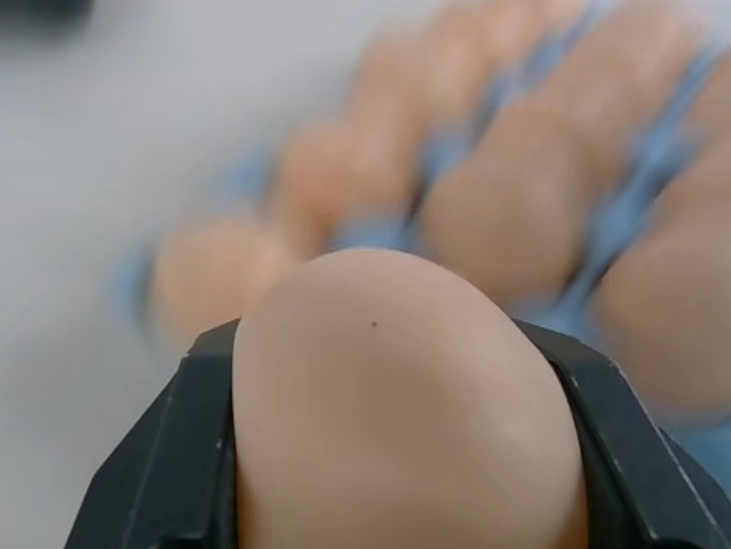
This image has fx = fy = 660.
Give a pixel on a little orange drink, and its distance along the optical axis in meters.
I don't see the little orange drink anywhere in the frame.
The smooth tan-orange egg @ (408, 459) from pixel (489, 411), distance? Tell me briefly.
Measured in 3D, the distance from the smooth tan-orange egg @ (408, 459) to pixel (489, 411) is 0.009 meters.
